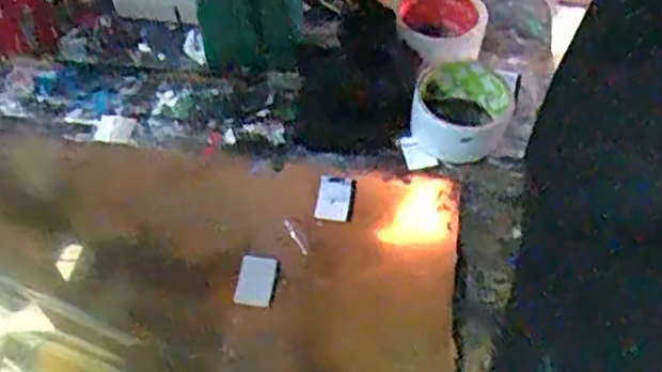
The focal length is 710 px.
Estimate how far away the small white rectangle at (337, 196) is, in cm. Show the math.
Edge pixels: (338, 177), (331, 221)
True span ≈ 3.8 cm
Span in the image = √((338 - 331)² + (221 - 177)²) = 45 px
Distance from the camera = focal length · true span / span in the image = 710 · 3.8 / 45 = 60.0 cm
